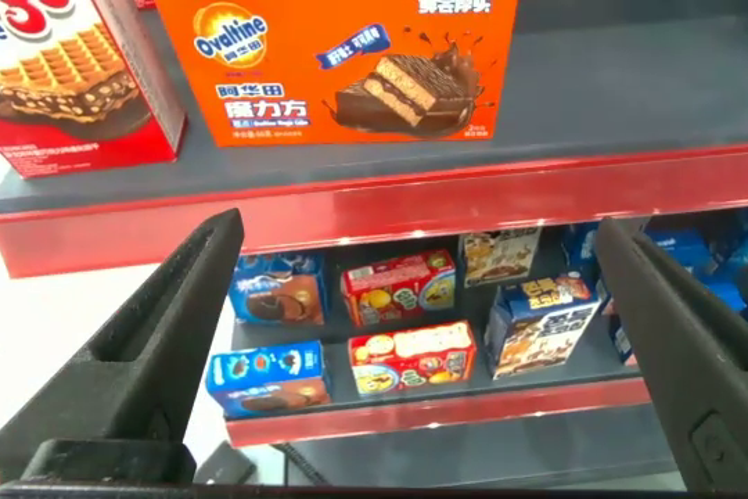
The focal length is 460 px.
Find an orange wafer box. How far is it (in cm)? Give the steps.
Location: (341, 69)
Endpoints: (186, 73), (504, 73)
Span in the image = 504 − 186 = 318 px
Real span ≈ 16.8 cm
Depth = focal length × real span ÷ span in the image = 460 × 16.8 ÷ 318 = 24.3 cm
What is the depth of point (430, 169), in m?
0.27
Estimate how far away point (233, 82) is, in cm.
24.5
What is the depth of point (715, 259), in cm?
64.2
